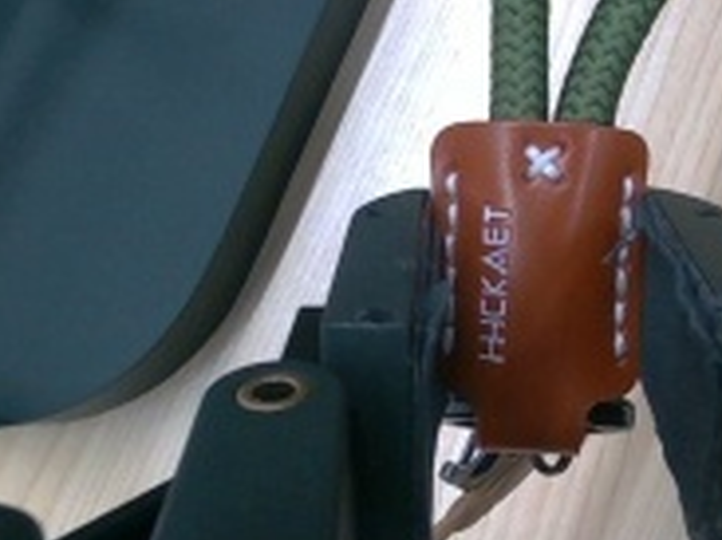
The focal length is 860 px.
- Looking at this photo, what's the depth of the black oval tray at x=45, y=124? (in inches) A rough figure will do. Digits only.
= 12
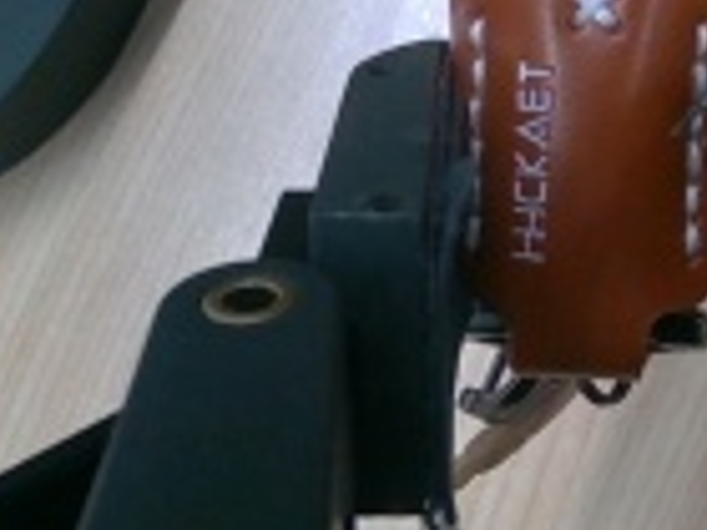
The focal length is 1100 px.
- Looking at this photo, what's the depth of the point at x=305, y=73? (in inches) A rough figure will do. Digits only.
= 10
